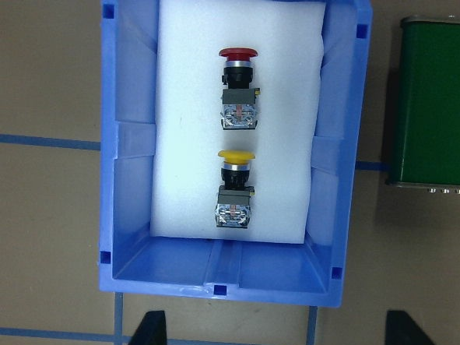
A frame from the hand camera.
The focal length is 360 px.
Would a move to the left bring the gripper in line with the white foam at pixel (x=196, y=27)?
Yes.
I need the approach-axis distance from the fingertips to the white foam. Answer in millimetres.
233
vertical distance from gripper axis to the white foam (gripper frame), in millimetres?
up by 197
